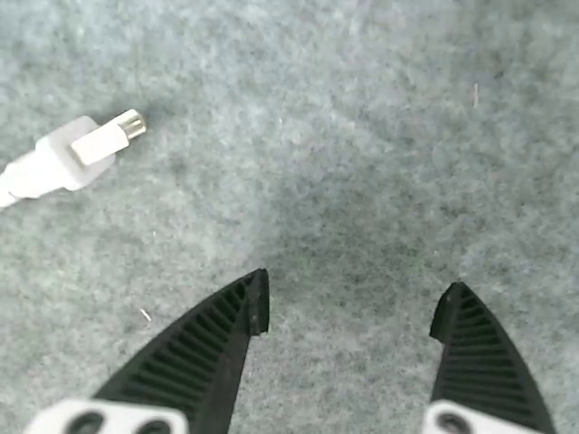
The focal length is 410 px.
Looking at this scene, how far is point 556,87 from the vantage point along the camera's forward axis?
0.12 m

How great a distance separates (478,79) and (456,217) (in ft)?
0.14

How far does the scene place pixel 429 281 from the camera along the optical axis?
13.4 cm

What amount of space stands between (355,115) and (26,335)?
0.414ft

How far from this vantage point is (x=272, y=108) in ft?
0.40

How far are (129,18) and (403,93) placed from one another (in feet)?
0.27

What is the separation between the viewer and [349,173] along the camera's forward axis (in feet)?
0.41

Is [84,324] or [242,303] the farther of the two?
[84,324]

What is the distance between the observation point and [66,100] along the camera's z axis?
4.64 inches

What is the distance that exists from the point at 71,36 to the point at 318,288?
10.4cm

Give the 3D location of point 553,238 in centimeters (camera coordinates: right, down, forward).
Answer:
(8.3, 0.7, 13.2)

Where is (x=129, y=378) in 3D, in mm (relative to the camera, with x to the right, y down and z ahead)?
(-33, 32, 81)

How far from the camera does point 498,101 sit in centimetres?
12.3

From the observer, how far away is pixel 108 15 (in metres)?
0.11

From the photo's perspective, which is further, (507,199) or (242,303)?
(507,199)

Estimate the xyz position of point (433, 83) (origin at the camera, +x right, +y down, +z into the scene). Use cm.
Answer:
(4.0, -4.0, 12.1)

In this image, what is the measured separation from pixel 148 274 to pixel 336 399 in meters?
0.08

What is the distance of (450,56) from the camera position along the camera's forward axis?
12.0 cm

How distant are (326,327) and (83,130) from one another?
0.09 metres

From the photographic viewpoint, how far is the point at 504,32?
0.12 metres
